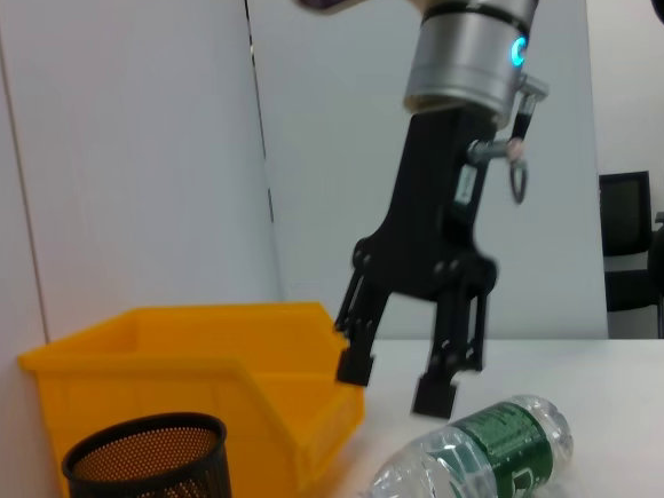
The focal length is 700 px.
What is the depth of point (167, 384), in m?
0.461
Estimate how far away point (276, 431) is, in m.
0.437
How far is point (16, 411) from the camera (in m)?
0.493
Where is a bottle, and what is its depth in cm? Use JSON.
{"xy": [499, 452], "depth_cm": 42.4}
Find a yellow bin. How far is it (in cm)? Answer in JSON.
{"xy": [235, 378], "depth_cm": 44.2}
